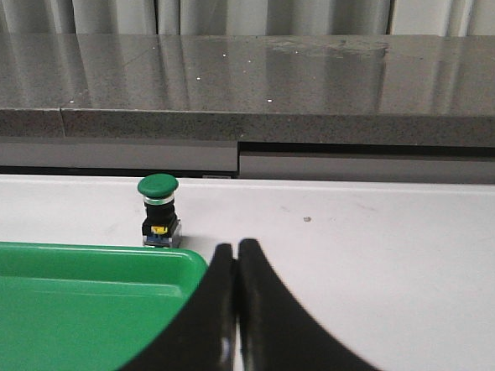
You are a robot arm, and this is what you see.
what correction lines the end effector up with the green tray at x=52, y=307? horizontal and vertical Approximately 15.7 cm left and 17.0 cm down.
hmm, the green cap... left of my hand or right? Left, that's it.
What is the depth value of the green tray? About 35.2 cm.
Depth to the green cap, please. I'd say 38.7 cm.
